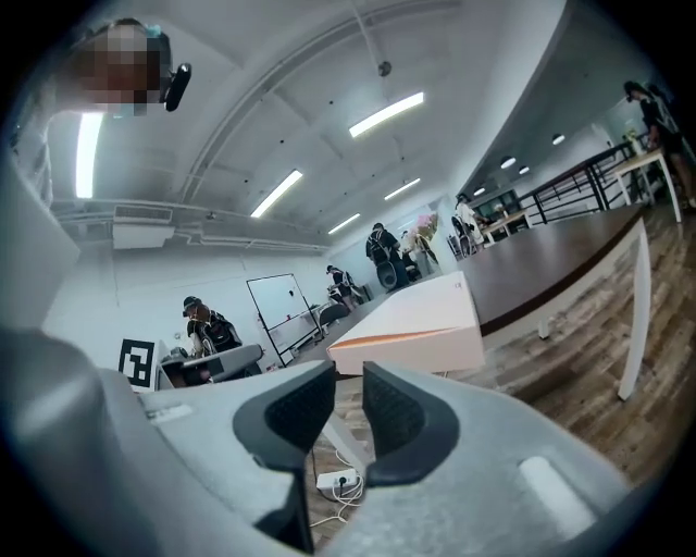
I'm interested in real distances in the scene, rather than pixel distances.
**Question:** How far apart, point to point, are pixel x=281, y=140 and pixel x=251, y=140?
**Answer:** approx. 0.54m

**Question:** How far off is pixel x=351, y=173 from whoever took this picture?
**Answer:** approx. 4.29m

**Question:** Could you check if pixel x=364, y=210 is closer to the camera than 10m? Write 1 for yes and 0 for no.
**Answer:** 1

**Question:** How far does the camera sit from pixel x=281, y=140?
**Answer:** approx. 2.34m

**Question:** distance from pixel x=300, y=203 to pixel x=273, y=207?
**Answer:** approx. 0.87m

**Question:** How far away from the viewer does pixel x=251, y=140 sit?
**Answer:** approx. 2.02m

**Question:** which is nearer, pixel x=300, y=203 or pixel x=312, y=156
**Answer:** pixel x=312, y=156

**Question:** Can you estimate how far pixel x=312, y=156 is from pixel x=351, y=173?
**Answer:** approx. 1.56m

